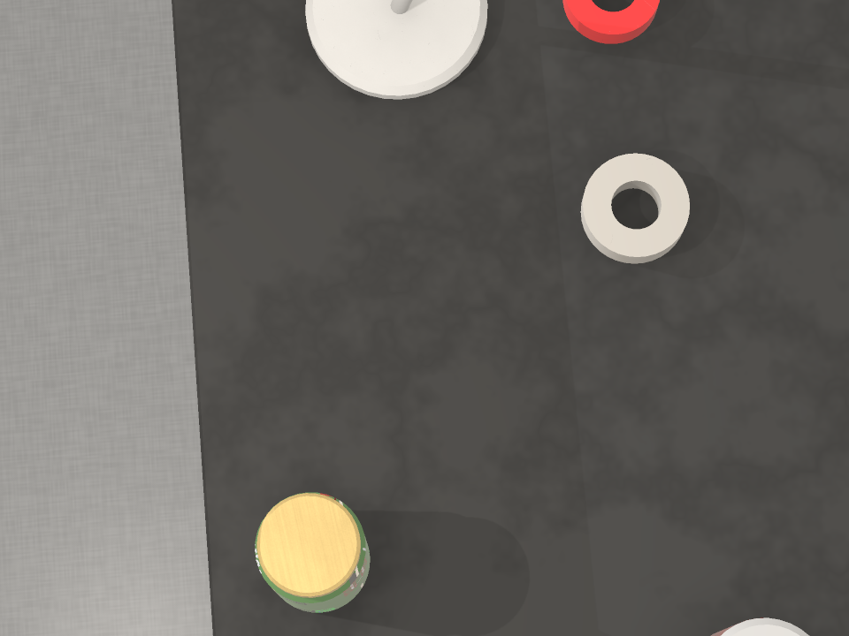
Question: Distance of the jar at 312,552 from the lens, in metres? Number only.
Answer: 1.24

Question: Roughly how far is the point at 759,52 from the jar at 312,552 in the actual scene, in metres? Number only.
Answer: 0.46

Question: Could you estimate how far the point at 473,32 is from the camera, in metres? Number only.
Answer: 1.40

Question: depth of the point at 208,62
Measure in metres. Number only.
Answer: 1.42

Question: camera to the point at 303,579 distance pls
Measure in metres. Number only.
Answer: 1.24

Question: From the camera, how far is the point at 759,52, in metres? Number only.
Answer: 1.42

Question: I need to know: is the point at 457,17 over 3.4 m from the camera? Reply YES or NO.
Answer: NO.

